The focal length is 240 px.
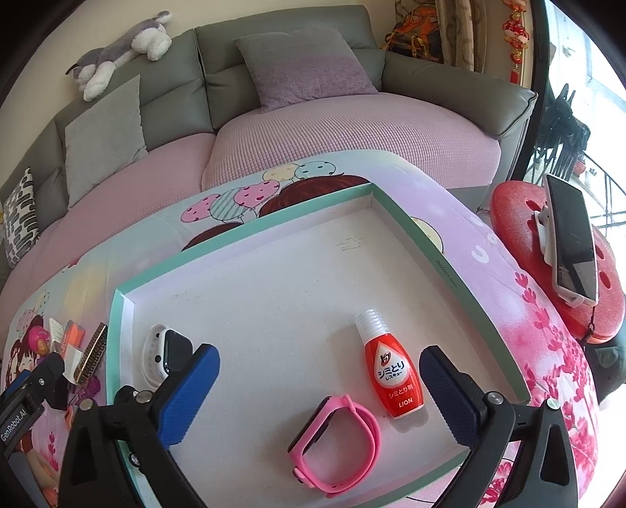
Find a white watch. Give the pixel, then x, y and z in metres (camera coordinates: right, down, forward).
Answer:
[157, 352], at (-0.114, 0.054, 0.138)

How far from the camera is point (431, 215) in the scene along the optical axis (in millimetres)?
227

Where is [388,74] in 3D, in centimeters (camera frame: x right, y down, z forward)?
(29.3, -83.7, 70.2)

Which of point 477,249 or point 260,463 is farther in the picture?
point 477,249

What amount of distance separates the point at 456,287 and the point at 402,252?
0.063 metres

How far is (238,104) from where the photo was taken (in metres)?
0.659

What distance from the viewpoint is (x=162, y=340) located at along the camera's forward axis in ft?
0.470

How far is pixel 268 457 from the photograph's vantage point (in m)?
0.122

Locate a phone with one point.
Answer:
(571, 242)

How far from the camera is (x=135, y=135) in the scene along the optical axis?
53.1 cm

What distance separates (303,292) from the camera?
0.192 m

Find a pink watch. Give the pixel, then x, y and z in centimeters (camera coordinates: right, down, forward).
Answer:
(337, 442), at (1.2, 10.4, 12.5)

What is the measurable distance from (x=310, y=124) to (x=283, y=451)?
0.547 m

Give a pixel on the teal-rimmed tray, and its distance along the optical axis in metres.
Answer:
[121,313], 0.184 metres

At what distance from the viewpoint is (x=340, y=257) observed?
20.7cm

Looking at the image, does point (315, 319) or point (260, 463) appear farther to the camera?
point (315, 319)

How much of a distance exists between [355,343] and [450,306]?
0.260 feet

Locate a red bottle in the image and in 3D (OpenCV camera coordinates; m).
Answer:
[393,375], at (0.045, 0.058, 0.128)

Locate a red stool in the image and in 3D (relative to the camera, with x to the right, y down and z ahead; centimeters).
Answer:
(520, 219), at (26.9, -7.5, 22.7)

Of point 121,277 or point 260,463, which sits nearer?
point 260,463

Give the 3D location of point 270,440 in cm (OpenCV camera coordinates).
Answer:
(-3.1, 10.9, 12.9)

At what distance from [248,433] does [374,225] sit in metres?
0.207

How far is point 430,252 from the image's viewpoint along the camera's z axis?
173 millimetres
